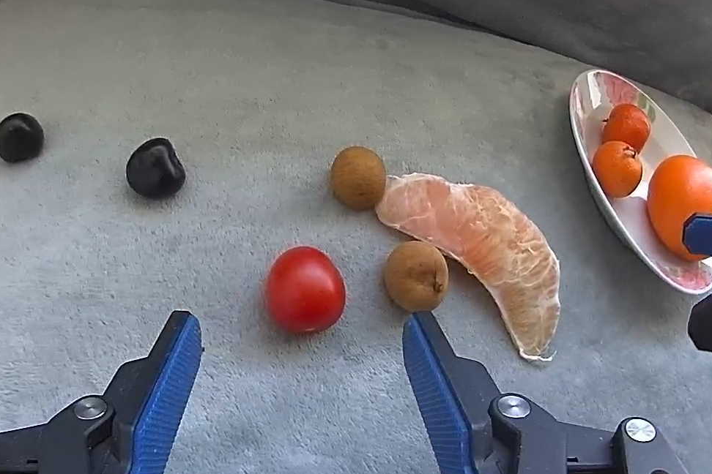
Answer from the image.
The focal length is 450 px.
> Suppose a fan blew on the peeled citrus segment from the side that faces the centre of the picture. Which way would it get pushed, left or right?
right
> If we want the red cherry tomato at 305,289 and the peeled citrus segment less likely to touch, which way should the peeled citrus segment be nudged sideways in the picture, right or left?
right
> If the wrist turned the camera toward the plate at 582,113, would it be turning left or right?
right
